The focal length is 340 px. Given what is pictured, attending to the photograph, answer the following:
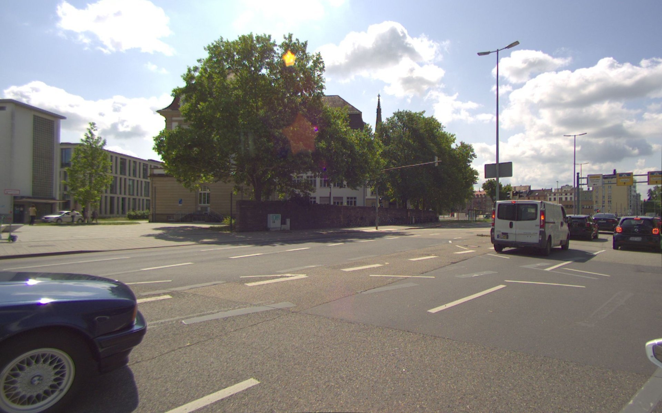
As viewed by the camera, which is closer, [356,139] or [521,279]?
[521,279]

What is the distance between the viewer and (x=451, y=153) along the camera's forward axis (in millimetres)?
57349

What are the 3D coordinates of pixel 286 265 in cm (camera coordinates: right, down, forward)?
(-126, 146, 911)

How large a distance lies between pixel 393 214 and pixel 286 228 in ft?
75.8

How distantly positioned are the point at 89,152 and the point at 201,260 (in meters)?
28.8

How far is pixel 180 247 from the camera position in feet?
48.6

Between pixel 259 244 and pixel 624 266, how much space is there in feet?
43.1

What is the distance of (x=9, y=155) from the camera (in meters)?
36.9

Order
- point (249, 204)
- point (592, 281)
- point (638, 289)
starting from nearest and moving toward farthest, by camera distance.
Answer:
point (638, 289), point (592, 281), point (249, 204)

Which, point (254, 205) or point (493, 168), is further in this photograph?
point (254, 205)

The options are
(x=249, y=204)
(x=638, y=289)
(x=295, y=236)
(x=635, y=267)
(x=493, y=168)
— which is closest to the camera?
(x=638, y=289)

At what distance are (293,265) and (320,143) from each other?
662 inches

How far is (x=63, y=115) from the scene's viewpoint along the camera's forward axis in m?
43.0

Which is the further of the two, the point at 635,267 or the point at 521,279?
the point at 635,267

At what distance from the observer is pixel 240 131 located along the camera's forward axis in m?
23.9

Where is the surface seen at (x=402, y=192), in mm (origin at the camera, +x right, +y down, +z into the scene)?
(10668, -2390, 52271)

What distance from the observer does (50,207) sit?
139 ft

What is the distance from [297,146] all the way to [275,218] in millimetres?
7285

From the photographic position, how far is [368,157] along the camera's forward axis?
109 ft

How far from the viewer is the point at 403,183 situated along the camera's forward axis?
47942 millimetres

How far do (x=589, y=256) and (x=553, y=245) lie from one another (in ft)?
13.4

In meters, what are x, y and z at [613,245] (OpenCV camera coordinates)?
(13.28, 1.66, 16.08)

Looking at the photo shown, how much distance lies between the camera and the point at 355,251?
12384mm
